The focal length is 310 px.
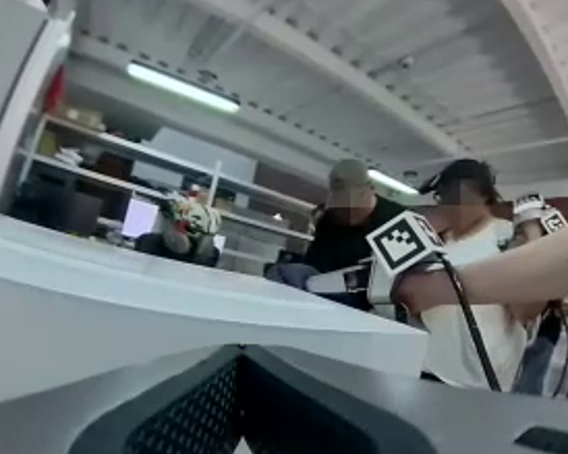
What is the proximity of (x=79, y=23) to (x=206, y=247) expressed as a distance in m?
2.867

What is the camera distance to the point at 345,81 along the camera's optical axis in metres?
2.718

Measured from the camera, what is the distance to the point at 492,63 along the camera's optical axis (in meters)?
2.250

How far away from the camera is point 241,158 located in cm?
431.0

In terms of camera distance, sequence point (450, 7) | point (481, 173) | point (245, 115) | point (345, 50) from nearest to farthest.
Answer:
point (481, 173) → point (450, 7) → point (345, 50) → point (245, 115)

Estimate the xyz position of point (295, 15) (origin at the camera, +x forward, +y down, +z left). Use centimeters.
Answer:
(218.7, -169.4, -12.8)

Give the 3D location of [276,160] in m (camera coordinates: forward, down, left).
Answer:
(4.373, -0.943, 0.095)

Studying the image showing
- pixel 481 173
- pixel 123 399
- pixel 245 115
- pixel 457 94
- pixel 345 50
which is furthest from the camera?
pixel 245 115

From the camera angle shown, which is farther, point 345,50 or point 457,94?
point 457,94

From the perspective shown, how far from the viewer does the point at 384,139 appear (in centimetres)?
417.7

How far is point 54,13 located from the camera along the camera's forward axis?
4.163 feet

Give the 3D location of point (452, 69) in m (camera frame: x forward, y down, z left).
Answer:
(2.473, -1.375, -1.563)

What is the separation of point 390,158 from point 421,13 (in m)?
2.734

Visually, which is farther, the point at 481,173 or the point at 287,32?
the point at 287,32

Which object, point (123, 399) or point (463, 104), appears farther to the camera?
point (463, 104)

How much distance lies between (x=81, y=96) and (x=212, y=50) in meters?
1.879

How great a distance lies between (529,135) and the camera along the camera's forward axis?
10.520 feet

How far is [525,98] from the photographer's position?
2.576m

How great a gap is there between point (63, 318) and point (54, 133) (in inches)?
136.90

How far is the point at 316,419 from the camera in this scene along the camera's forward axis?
76 mm

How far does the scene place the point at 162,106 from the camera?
3566mm

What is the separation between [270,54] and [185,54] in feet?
3.141

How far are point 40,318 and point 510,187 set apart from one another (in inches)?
212.74
